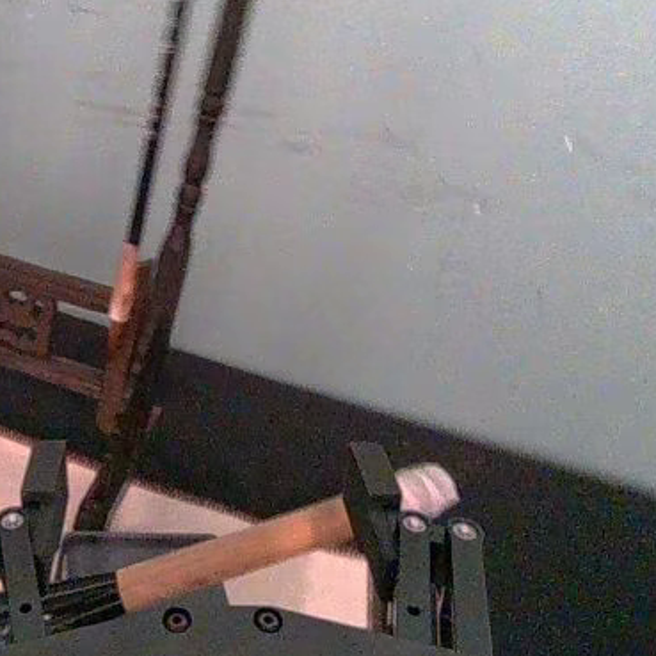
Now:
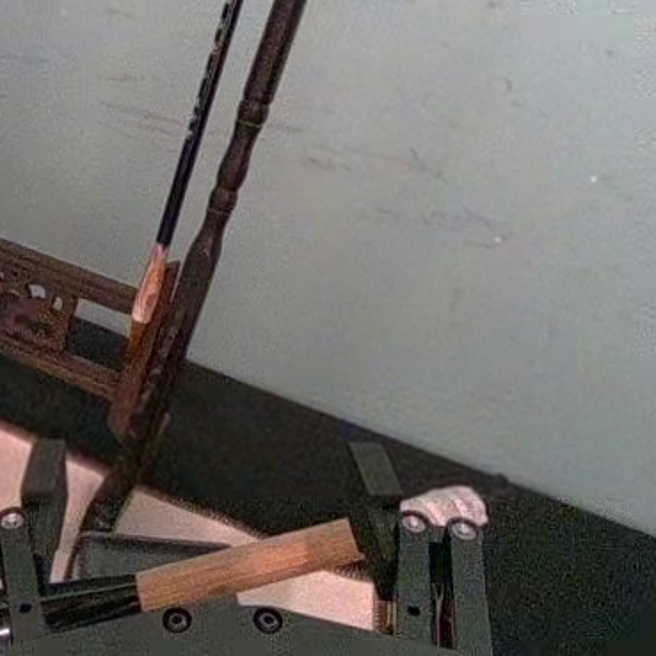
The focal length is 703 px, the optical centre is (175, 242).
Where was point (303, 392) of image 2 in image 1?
[295, 373]
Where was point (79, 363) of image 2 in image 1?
[64, 364]
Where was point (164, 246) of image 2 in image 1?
[135, 245]
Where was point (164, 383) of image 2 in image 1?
[147, 378]
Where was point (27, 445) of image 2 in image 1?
[22, 447]
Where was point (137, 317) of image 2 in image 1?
[115, 316]
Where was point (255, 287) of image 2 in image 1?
[240, 273]
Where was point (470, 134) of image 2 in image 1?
[440, 106]
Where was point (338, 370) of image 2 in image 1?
[328, 349]
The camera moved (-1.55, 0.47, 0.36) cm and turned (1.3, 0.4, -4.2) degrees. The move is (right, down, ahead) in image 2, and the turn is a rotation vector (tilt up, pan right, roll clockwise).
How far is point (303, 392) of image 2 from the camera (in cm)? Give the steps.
Same point in image 1: (295, 373)
Lens distortion: small
Without the rotation = (295, 373) rotated by (-1.3, -0.4, 4.2) degrees = (280, 398)
Disparity in x = 280 - 303 = -23 px
Pixels from centre = 280 - 175 = 105 px
Depth = (focal length × move right - pixels from centre × move ahead) / disparity = (703 × (-1.55) - 105 × 0.36) / (-23) = (-1089.65 - 37.8) / (-23) = -1127.45 / (-23) = 49.0 cm
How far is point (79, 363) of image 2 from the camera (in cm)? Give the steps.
Same point in image 1: (64, 364)
Lens distortion: small
Without the rotation = (64, 364) rotated by (-1.3, -0.4, 4.2) degrees = (49, 372)
Disparity in x = 49 - 79 = -30 px
Pixels from centre = 49 - 175 = -126 px
Depth = (focal length × move right - pixels from centre × move ahead) / disparity = (703 × (-1.55) - (-126) × 0.36) / (-30) = (-1089.65 - (-45.36)) / (-30) = -1044.29 / (-30) = 34.8 cm
